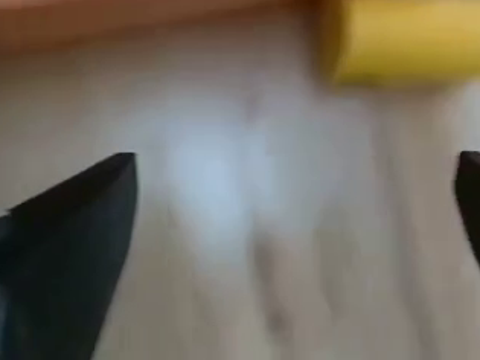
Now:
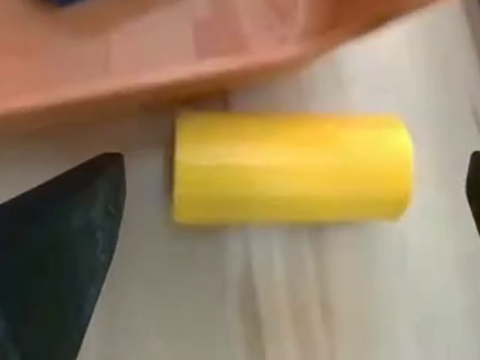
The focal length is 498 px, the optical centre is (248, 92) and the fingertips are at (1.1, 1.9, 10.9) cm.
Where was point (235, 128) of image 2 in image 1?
[390, 1]
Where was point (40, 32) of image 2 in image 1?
out of view
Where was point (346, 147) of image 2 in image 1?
[472, 17]
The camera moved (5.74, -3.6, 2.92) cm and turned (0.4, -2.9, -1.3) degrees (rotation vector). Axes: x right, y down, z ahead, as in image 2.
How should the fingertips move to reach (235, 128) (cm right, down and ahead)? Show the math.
In image 1: (390, 1)
Lens distortion: small
With the camera's turn undone = (390, 1) rotated by (-0.4, 2.9, 1.3) degrees = (420, 7)
Shift in x = 420 - 235 = 185 px
Pixels from centre = 420 - 248 = 172 px
Depth = (focal length * move right - pixels from centre * move ahead) / shift = (498 * 5.74 - 172 * 2.92) / 185 = (2858.52 - 502.24) / 185 = 2356.28 / 185 = 12.7 cm
Right of the camera = (x - centre x) * depth / focal length = (235 - 248) * 12.7 / 498 = -0.3 cm
Down from the camera = (y - centre y) * depth / focal length = (128 - 92) * 12.7 / 498 = 0.9 cm
Offset = (right, down, depth) - fingertips = (-0.3, 0.9, 12.7) - (1.1, 1.9, 10.9) = (-1.4, -1.0, 1.8) cm
Between the fingers? no
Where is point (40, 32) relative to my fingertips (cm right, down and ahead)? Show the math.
In image 1: out of view, so can't triangulate
Estimated depth: about 15.1 cm
Right of the camera = (x - centre x) * depth / focal length = (40 - 248) * 15.1 / 498 = -6.3 cm
Down from the camera = (y - centre y) * depth / focal length = (32 - 92) * 15.1 / 498 = -1.8 cm
Offset = (right, down, depth) - fingertips = (-6.3, -1.8, 15.1) - (1.1, 1.9, 10.9) = (-7.4, -3.7, 4.2) cm
Between the fingers? no
